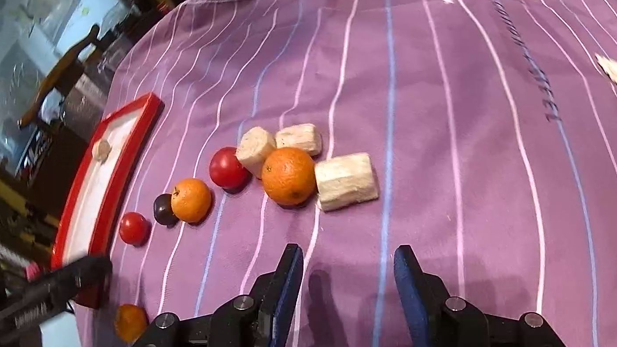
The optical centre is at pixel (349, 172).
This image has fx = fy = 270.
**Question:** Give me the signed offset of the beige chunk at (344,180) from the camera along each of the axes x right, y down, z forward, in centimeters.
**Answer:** (-0.1, 0.0, 15.0)

